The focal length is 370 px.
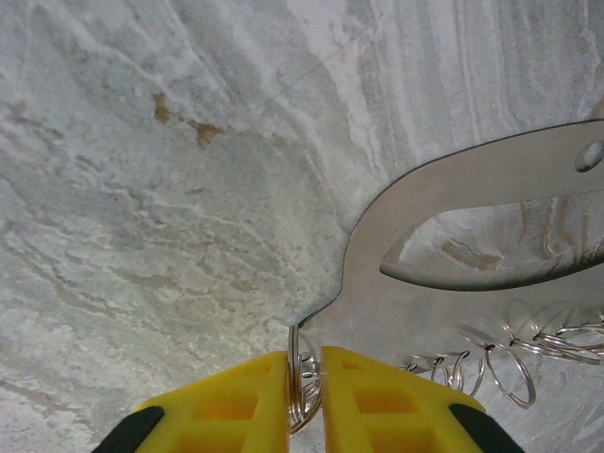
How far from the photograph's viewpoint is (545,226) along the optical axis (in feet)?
0.334

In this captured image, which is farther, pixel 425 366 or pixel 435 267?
pixel 425 366

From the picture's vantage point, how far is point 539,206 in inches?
3.78

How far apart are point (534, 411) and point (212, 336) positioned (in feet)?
0.622

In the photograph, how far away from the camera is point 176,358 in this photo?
0.093m

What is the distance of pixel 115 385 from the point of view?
0.094 metres

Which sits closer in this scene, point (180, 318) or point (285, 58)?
point (285, 58)

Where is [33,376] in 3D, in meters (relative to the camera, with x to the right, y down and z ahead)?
(-0.062, 0.034, 0.084)

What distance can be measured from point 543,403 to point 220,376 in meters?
0.190

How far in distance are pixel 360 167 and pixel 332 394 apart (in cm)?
4.4

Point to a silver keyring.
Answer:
[302,363]

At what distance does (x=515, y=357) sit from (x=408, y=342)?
60 millimetres

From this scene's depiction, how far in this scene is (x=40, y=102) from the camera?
0.174 feet

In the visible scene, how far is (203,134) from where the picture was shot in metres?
0.062

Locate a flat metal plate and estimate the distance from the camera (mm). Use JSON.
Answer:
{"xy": [444, 302], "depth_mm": 109}

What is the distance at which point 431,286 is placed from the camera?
104 millimetres

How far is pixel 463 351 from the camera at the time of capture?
0.424 feet

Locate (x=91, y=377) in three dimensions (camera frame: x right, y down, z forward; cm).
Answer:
(-5.2, 3.7, 8.9)
